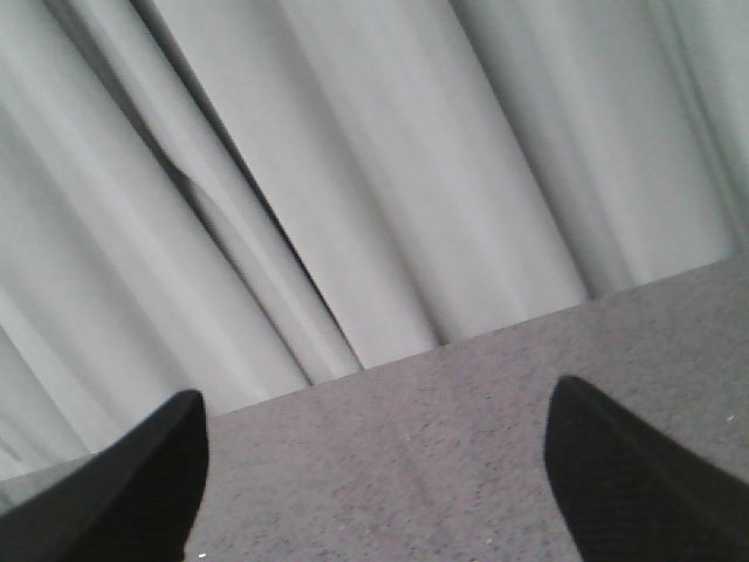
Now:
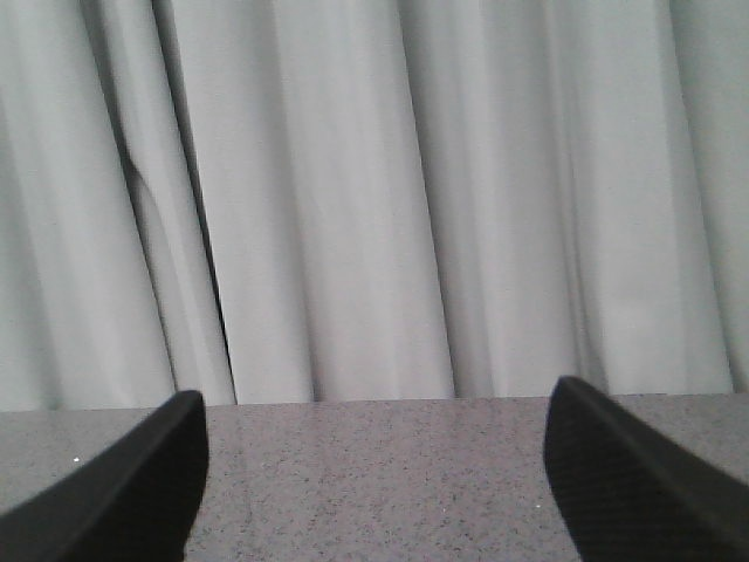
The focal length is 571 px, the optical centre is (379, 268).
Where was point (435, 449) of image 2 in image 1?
[586, 371]
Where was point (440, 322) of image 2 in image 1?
[548, 226]
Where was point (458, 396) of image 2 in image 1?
[593, 296]
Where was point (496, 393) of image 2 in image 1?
[637, 281]
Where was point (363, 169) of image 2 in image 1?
[407, 87]
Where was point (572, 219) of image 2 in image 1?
[677, 53]
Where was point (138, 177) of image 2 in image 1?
[188, 181]
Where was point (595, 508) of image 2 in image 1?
on the gripper
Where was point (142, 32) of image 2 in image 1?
[127, 28]
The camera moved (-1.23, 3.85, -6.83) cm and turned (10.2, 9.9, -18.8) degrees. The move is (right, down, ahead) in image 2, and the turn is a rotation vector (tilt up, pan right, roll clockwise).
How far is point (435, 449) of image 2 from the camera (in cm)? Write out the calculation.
Match in image 1: (586, 371)
Lens distortion: small
With the camera's turn undone = (586, 371) rotated by (-10.2, -9.9, 18.8) degrees = (429, 520)
Disparity in y = 520 - 449 = 71 px
Pixels from centre = 520 - 268 = 252 px
Depth = (focal length * move down - pixels from centre * move ahead) / disparity = (571 * 3.85 - 252 * (-6.83)) / 71 = (2198.35 - (-1721.16)) / 71 = 3919.51 / 71 = 55.2 cm
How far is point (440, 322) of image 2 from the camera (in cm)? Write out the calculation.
Match in image 1: (548, 226)
Lens distortion: small
With the camera's turn undone = (548, 226) rotated by (-10.2, -9.9, 18.8) degrees = (436, 366)
Disparity in y = 366 - 322 = 44 px
Pixels from centre = 366 - 268 = 98 px
Depth = (focal length * move down - pixels from centre * move ahead) / disparity = (571 * 3.85 - 98 * (-6.83)) / 44 = (2198.35 - (-669.34)) / 44 = 2867.69 / 44 = 65.2 cm
